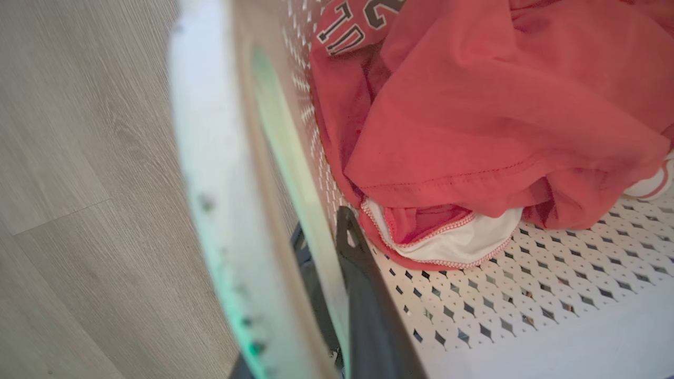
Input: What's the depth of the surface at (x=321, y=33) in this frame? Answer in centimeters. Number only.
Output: 13.2
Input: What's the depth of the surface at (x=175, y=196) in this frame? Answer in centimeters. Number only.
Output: 38.4
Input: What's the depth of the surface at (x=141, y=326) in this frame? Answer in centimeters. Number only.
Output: 44.2
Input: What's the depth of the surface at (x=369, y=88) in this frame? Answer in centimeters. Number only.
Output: 14.9
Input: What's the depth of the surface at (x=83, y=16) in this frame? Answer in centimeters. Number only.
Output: 31.9
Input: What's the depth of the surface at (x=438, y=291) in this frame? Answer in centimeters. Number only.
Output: 15.7
